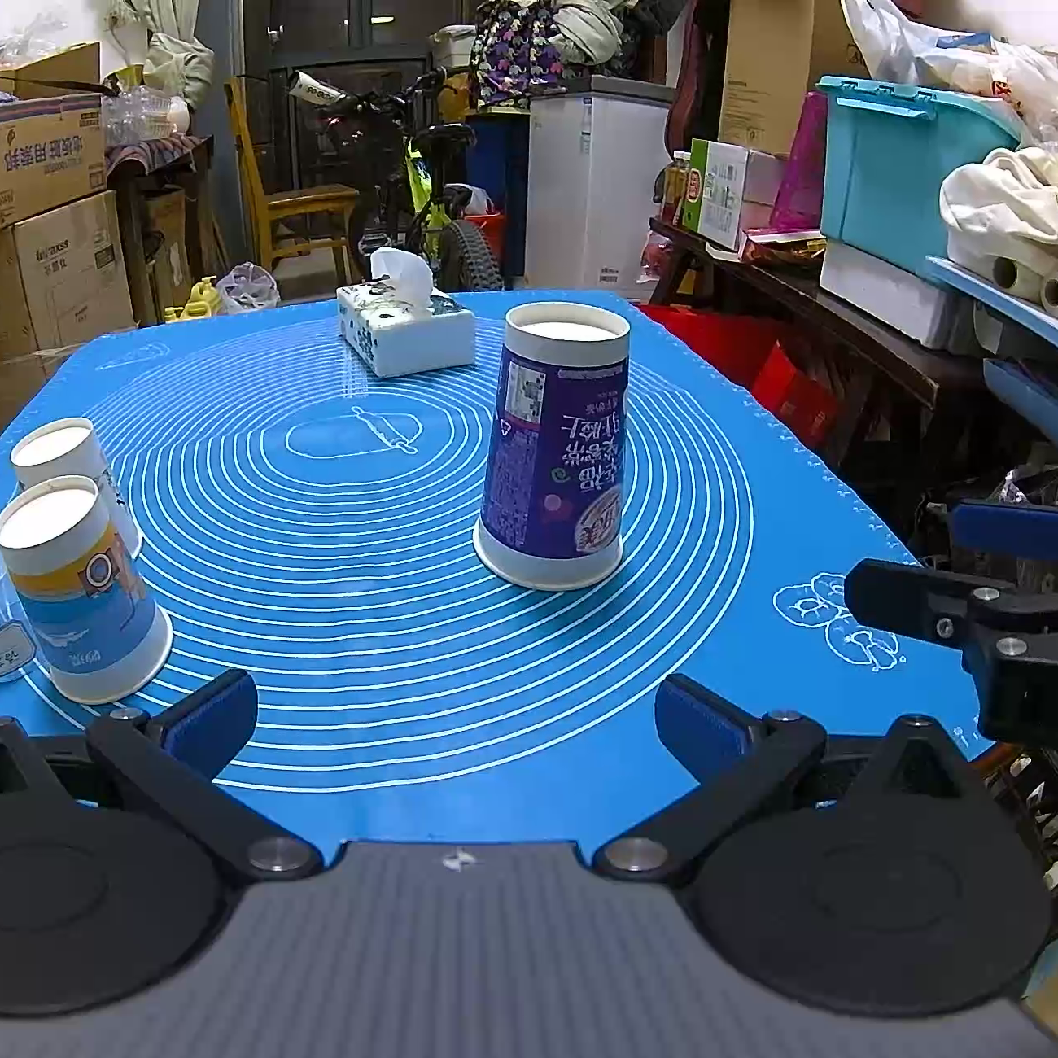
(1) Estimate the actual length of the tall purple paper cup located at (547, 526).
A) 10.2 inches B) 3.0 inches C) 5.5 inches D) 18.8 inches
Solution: C)
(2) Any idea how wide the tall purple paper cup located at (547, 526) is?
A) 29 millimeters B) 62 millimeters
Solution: B)
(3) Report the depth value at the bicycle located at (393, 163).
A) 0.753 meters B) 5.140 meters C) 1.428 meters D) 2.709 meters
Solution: C)
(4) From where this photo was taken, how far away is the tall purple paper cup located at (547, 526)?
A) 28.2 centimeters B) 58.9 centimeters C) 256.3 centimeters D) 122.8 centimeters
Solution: A)
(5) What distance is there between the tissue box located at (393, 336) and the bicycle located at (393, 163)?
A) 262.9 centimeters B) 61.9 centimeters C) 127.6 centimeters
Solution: C)
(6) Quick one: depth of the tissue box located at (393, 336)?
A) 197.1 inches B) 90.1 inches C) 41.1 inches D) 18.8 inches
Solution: D)
